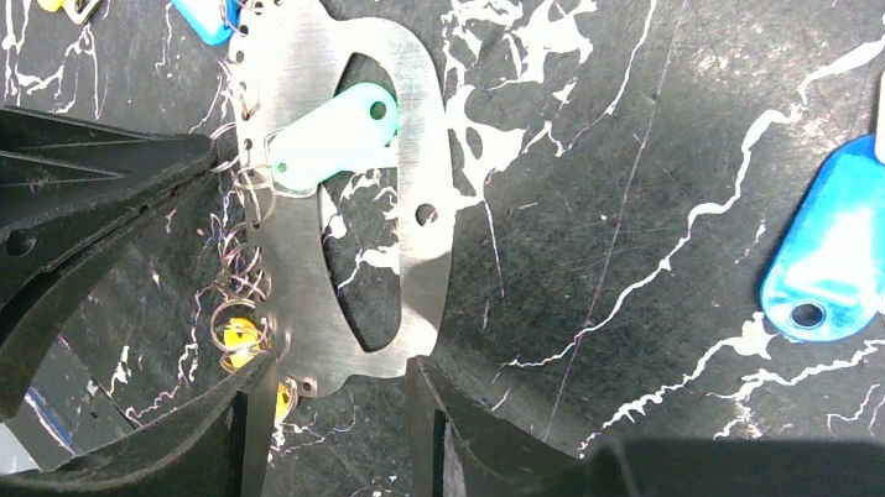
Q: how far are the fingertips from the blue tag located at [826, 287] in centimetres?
12.0
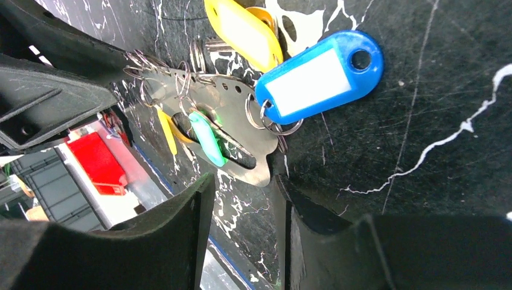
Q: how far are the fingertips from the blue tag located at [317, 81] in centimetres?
7.8
